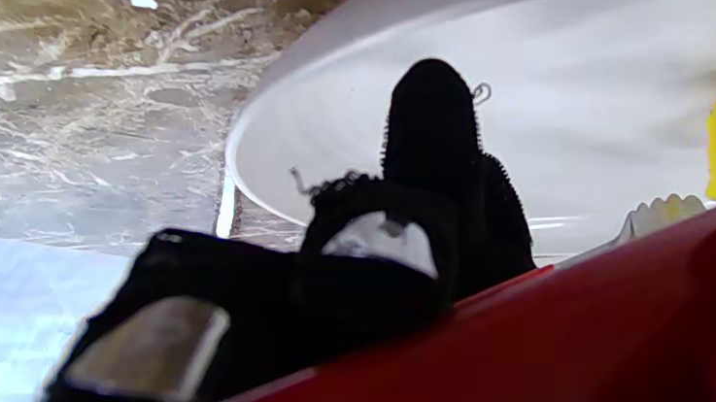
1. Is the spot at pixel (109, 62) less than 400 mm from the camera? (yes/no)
yes
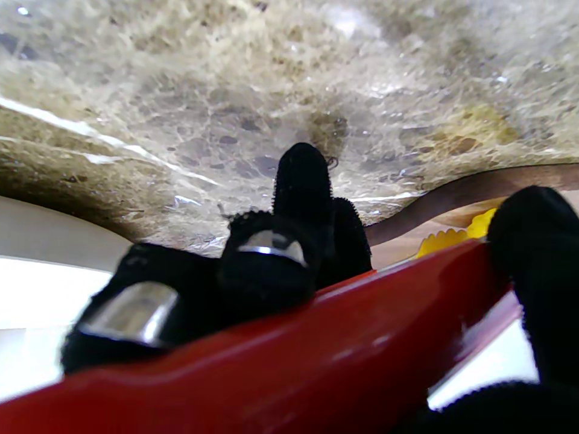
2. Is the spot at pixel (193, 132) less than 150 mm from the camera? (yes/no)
yes
